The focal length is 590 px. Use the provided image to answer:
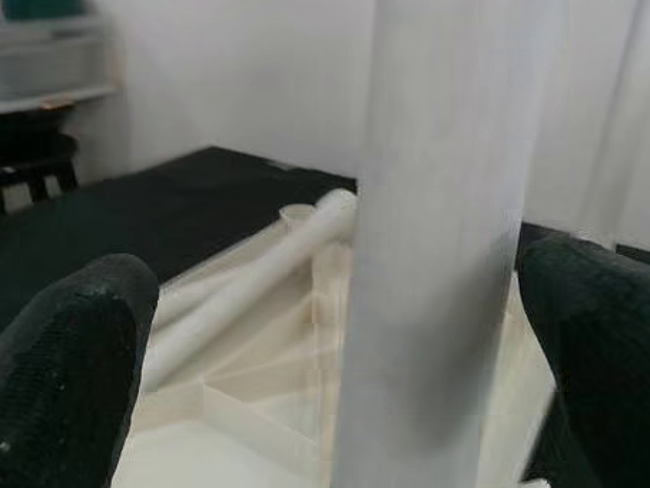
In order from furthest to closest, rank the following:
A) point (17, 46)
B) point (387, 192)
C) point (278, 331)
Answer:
point (17, 46), point (278, 331), point (387, 192)

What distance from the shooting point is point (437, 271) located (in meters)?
0.096

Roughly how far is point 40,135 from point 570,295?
1079 mm

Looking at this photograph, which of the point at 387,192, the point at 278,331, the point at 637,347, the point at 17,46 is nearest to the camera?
the point at 637,347

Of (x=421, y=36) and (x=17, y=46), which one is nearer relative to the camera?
(x=421, y=36)

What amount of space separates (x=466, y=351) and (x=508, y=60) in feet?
0.157

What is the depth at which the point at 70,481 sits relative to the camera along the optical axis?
0.065 meters

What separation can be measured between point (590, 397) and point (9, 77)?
104.2 centimetres

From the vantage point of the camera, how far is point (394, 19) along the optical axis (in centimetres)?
9.1

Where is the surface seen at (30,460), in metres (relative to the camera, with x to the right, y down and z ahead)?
(-0.031, 0.023, 0.060)

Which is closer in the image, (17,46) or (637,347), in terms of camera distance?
(637,347)

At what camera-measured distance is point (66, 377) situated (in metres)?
0.068

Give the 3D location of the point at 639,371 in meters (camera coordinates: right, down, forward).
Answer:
(0.037, 0.015, 0.071)

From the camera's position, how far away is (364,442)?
4.25 inches

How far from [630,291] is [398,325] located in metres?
0.036

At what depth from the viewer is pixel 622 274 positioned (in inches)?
3.15

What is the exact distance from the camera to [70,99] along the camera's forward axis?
3.212 ft

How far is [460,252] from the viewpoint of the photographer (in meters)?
0.096

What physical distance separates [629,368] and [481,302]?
2.9 cm

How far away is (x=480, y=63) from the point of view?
0.288ft

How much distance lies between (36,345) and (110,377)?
0.011 m

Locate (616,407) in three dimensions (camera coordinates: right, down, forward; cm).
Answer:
(3.5, 2.0, 7.3)
